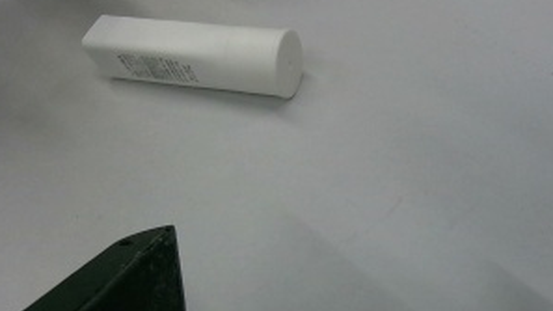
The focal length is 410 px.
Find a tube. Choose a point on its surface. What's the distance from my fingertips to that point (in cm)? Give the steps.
Where the fingertips would meet: at (372, 233), depth ≈ 11.2 cm
Tube: at (192, 58), depth ≈ 15.3 cm
Ahead = object depth - fingertip depth = 15.3 - 11.2 = 4.1 cm
Right of the fingertips ≈ -6.5 cm
Down from the fingertips ≈ -6.4 cm
Total distance = sqrt(ahead^2 + right^2 + down^2) = sqrt(4.1^2 + (-6.5)^2 + (-6.4)^2) = 10.0 cm
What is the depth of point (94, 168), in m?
0.157
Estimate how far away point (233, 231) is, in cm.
13.6
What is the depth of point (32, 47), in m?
0.198
